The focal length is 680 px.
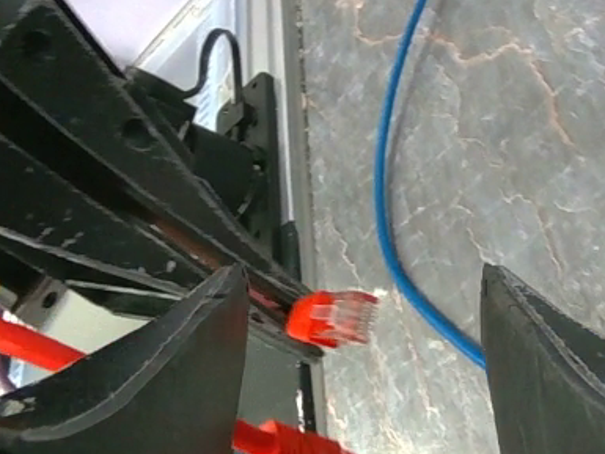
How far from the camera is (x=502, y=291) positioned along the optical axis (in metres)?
0.121

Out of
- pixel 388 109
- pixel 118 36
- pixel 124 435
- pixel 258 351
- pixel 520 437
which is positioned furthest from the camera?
pixel 118 36

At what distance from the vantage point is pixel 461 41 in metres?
0.392

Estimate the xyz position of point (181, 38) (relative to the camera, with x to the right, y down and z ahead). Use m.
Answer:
(-0.129, -0.204, 0.739)

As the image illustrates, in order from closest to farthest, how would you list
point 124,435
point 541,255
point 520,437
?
point 124,435
point 520,437
point 541,255

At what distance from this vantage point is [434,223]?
0.365 meters

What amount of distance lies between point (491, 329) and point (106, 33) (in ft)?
2.476

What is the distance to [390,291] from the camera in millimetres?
378

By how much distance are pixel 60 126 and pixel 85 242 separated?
1.17 inches

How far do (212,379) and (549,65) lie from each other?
0.922ft

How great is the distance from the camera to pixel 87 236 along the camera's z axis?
0.178 m

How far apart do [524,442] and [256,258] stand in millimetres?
104

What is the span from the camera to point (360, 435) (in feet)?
1.190

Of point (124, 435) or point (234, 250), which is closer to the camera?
point (124, 435)

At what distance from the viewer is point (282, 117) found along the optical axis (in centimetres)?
51.9

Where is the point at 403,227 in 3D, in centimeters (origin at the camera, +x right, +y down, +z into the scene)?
(5.8, 0.0, 38.4)

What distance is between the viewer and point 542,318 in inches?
4.16

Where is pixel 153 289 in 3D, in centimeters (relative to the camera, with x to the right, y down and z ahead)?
(-4.3, 1.8, 20.5)

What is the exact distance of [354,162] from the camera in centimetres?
43.9

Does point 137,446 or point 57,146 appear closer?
point 137,446

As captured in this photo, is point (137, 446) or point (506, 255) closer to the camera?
point (137, 446)

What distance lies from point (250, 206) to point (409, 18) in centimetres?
17.1

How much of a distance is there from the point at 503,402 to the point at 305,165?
0.375m
